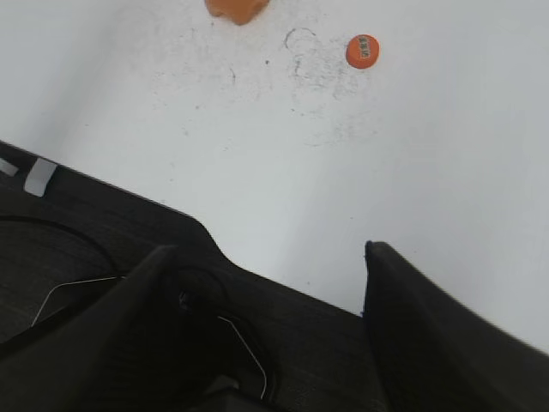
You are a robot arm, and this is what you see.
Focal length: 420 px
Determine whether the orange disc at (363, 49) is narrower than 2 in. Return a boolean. true
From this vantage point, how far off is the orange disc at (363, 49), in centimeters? about 38.0 cm
